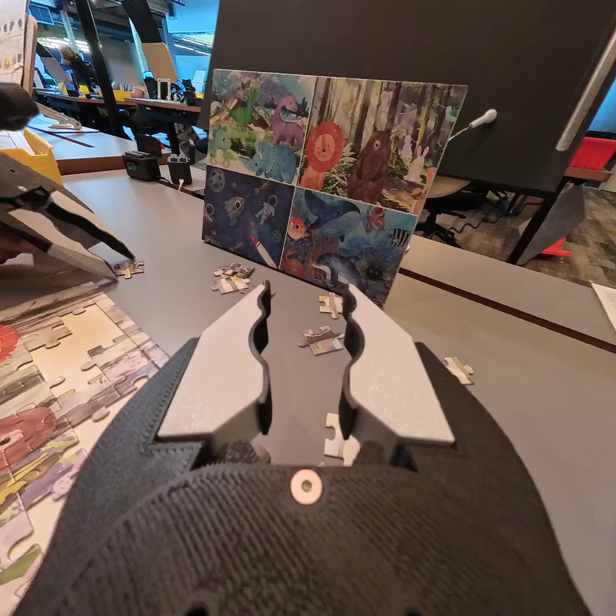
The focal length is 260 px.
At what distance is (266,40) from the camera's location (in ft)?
1.093

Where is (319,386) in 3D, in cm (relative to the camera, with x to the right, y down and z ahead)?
(1.0, 6.7, 22.2)

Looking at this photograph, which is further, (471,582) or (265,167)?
(265,167)

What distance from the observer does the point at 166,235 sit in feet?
1.382

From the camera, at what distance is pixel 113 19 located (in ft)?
15.893

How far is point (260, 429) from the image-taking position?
0.075 metres

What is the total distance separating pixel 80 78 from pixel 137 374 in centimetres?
501.1

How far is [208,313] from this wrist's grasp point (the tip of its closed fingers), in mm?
170

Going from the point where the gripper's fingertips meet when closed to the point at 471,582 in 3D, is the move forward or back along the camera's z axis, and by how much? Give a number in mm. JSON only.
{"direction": "back", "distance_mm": 113}

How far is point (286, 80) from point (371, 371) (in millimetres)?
352

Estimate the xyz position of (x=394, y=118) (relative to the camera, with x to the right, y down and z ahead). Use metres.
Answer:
(0.085, -0.187, 0.255)

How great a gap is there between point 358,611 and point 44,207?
1.421 ft

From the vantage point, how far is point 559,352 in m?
0.283

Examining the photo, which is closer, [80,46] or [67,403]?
[67,403]

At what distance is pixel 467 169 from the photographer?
26.6 cm

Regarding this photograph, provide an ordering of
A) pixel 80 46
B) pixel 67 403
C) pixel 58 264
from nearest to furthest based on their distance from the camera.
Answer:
pixel 67 403 → pixel 58 264 → pixel 80 46

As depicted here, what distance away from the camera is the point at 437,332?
0.292 metres

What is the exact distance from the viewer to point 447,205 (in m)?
1.834

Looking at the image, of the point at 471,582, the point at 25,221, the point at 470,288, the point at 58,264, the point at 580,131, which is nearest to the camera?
the point at 471,582

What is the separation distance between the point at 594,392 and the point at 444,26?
37.8cm

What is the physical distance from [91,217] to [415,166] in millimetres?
380

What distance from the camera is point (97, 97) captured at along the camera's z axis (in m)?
3.129

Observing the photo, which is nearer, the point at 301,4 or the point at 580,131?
the point at 580,131

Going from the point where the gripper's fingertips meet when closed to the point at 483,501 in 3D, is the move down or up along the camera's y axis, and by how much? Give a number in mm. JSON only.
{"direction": "down", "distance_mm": 53}

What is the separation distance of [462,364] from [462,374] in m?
0.015

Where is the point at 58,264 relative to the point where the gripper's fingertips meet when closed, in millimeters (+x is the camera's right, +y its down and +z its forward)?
(-285, -35, 143)

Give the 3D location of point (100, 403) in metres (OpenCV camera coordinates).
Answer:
(-0.154, 0.071, 0.192)
